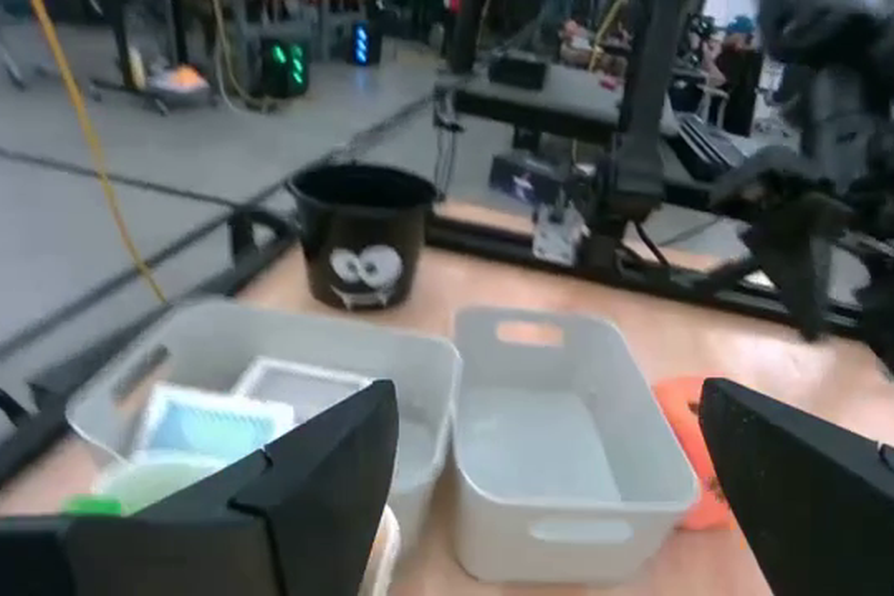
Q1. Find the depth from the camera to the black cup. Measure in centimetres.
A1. about 49.1 cm

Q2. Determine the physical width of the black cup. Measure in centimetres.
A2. about 12.0 cm

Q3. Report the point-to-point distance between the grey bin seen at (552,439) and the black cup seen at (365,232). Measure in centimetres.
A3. about 24.7 cm

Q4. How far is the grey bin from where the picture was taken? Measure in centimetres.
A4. about 43.1 cm

